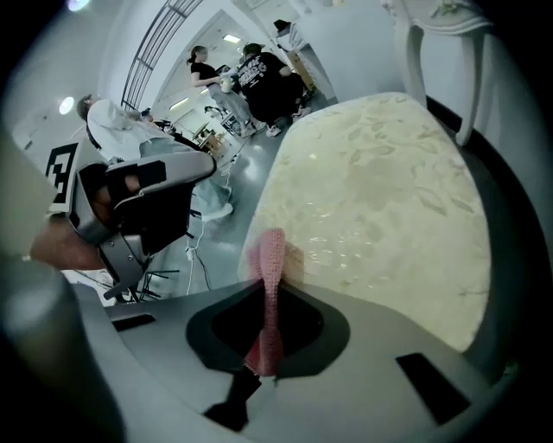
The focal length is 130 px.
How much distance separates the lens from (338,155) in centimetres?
12.6

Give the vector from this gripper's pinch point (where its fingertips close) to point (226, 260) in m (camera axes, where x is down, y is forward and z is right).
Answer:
(0.261, 0.768, -0.336)

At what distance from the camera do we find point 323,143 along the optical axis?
0.15 m

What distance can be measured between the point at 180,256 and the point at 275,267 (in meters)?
1.81

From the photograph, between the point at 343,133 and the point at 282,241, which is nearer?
the point at 282,241

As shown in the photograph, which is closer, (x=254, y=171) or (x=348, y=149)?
(x=348, y=149)

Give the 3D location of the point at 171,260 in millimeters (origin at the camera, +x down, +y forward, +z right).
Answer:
(633, 1538, -1488)

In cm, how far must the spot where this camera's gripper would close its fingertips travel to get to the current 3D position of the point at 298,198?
8.4

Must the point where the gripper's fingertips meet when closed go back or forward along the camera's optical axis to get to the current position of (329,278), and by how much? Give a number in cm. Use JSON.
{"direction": "back", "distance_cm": 2.2}

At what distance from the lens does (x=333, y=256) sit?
90 millimetres

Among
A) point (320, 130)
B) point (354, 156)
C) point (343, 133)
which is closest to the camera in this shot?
point (354, 156)

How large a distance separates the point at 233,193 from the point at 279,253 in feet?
4.16

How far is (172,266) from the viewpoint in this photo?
1443 mm

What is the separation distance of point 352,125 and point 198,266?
1.37m

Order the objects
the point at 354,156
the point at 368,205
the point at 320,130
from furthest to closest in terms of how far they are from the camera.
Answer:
1. the point at 320,130
2. the point at 354,156
3. the point at 368,205

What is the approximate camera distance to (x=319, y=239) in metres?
0.10

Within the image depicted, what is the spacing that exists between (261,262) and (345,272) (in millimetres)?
64

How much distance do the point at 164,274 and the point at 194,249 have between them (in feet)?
3.12

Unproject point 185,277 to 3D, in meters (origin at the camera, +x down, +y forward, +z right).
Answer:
(0.636, 1.126, -0.929)

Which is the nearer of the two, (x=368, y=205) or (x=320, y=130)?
(x=368, y=205)

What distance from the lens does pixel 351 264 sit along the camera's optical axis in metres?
0.08

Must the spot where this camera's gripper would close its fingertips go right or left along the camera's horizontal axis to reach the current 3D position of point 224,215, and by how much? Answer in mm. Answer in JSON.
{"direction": "left", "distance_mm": 463}

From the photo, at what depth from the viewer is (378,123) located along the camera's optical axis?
4.30 inches

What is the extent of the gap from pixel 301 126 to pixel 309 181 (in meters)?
0.14

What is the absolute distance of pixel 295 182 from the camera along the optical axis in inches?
5.89

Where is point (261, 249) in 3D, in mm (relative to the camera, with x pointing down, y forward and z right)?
(28, 105, -11)

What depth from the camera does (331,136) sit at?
0.15 m
